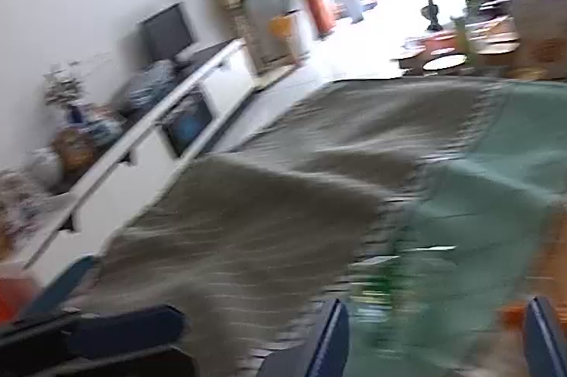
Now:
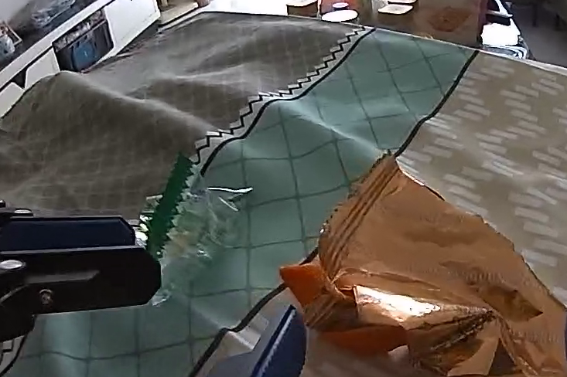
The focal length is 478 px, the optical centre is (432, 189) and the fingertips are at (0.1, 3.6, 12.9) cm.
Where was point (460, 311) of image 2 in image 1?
out of view
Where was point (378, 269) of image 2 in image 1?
out of view
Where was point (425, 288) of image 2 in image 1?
out of view
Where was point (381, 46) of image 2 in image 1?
[522, 98]
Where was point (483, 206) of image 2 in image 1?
out of view
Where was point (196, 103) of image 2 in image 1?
[366, 172]
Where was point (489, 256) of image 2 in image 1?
out of view
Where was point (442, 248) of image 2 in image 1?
out of view
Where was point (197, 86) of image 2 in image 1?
[361, 156]
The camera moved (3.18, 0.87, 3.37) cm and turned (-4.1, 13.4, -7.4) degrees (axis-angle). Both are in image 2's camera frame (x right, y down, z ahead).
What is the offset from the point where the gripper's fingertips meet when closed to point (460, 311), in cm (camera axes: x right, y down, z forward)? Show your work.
Same point in image 1: out of view, so can't triangulate
Estimated depth ≈ 13.0 cm
Right of the camera = (x − centre x) × depth / focal length = (460 − 432) × 13.0 / 478 = 0.8 cm
Down from the camera = (y − centre y) × depth / focal length = (311 − 189) × 13.0 / 478 = 3.3 cm
From the fingertips = (right, down, depth) − fingertips = (0.8, 3.3, 13.0) − (0.1, 3.6, 12.9) = (0.7, -0.3, 0.1) cm
Between the fingers? yes
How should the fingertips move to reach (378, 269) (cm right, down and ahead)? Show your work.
Same point in image 1: out of view, so can't triangulate
Estimated depth ≈ 14.3 cm
Right of the camera = (x − centre x) × depth / focal length = (378 − 432) × 14.3 / 478 = -1.6 cm
Down from the camera = (y − centre y) × depth / focal length = (269 − 189) × 14.3 / 478 = 2.4 cm
From the fingertips = (right, down, depth) − fingertips = (-1.6, 2.4, 14.3) − (0.1, 3.6, 12.9) = (-1.7, -1.2, 1.4) cm
Between the fingers? no
